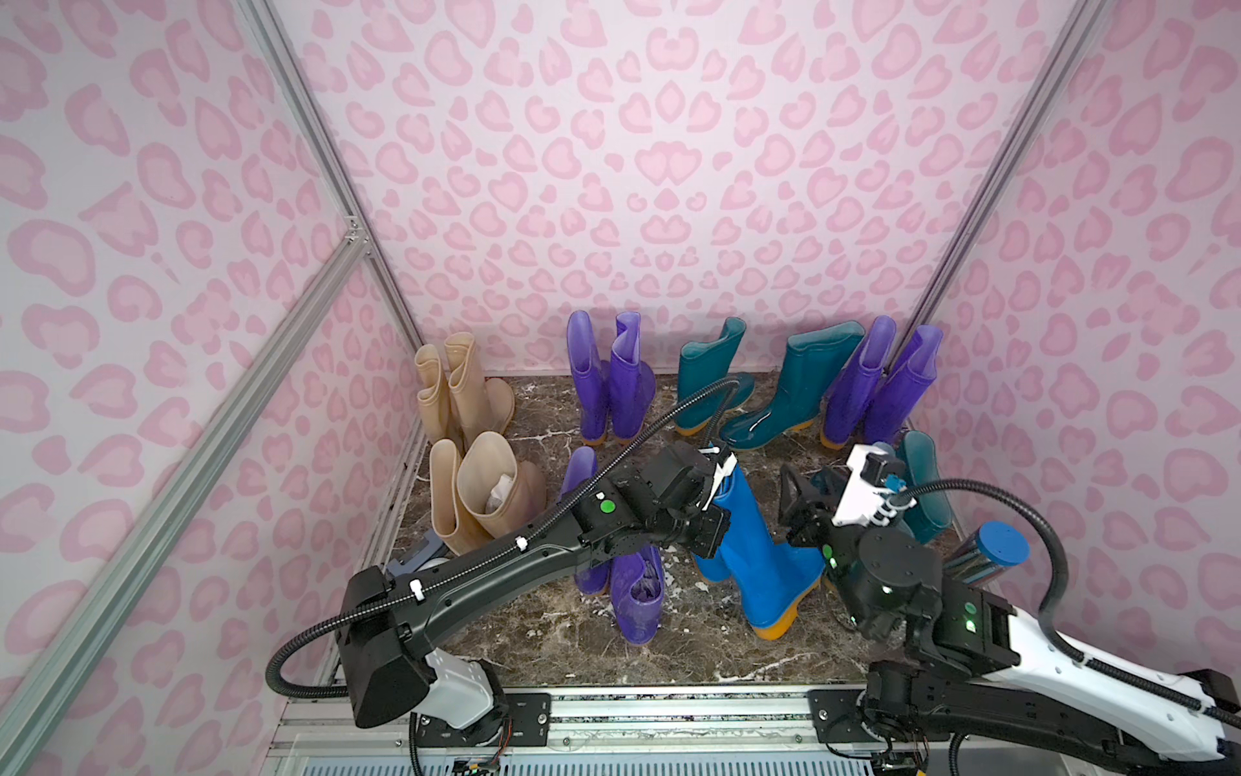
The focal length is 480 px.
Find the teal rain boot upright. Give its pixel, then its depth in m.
(816, 357), 0.912 m
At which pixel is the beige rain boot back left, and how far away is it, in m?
(427, 359), 0.901 m
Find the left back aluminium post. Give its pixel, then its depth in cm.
(399, 339), 113.4 cm
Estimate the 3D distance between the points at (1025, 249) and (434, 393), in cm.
107.1
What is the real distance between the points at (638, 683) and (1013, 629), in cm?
54.0
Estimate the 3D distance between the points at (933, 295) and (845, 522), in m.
0.779
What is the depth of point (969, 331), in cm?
100.2
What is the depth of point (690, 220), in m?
0.975
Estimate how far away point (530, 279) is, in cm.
107.0
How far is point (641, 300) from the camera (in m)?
1.114
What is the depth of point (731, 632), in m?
0.836
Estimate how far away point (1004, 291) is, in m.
0.917
